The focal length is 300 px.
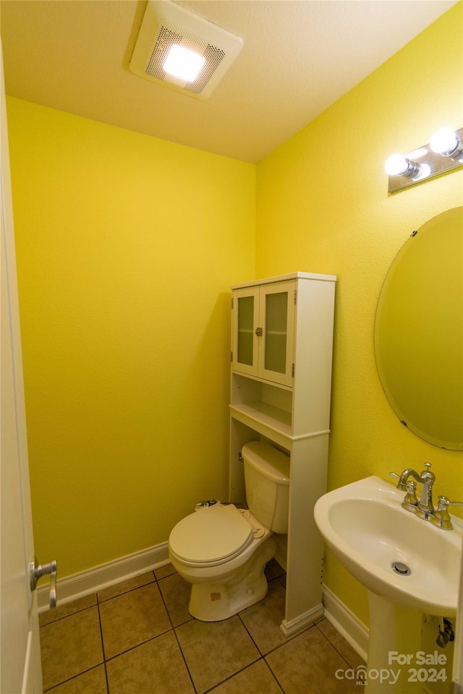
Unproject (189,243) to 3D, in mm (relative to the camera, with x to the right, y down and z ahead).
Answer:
(-244, -609, 1760)

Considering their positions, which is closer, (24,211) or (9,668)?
(9,668)

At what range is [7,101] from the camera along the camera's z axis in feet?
4.32

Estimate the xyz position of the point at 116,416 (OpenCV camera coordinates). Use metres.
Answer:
(-0.63, 0.38, 1.64)

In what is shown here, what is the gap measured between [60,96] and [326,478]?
7.03 feet

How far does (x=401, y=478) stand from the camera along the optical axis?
3.46ft

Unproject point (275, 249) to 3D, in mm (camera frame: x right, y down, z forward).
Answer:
(265, -588, 1813)

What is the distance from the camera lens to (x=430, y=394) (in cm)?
106

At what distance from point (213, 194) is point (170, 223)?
35 cm

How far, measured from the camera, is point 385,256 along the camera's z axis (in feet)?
3.93

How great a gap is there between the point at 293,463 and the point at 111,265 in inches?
52.4

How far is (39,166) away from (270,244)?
1.24 metres

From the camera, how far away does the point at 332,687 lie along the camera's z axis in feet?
3.89

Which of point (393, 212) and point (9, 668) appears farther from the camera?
point (393, 212)

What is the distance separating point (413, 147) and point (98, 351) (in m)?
1.62

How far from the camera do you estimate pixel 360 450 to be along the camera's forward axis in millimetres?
1317

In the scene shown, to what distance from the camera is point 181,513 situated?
186 centimetres

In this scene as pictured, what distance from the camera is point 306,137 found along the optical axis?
1540 mm

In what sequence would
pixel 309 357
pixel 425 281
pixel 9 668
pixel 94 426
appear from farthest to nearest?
1. pixel 94 426
2. pixel 309 357
3. pixel 425 281
4. pixel 9 668

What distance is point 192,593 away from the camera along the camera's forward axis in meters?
1.50

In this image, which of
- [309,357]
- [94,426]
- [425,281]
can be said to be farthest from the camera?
[94,426]

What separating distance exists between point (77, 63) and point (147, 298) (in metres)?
0.98
